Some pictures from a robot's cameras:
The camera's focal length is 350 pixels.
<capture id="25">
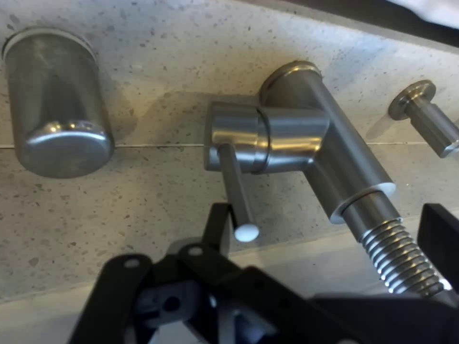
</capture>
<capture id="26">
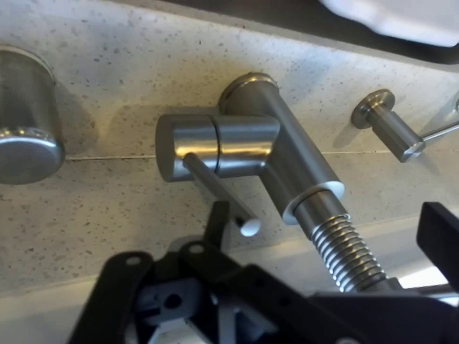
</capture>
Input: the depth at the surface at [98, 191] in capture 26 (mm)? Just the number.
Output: 264
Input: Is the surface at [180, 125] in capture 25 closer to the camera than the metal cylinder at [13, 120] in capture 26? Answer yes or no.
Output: No.
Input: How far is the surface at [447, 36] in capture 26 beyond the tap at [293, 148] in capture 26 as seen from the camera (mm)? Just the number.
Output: 126
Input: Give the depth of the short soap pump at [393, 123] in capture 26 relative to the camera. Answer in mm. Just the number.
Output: 350
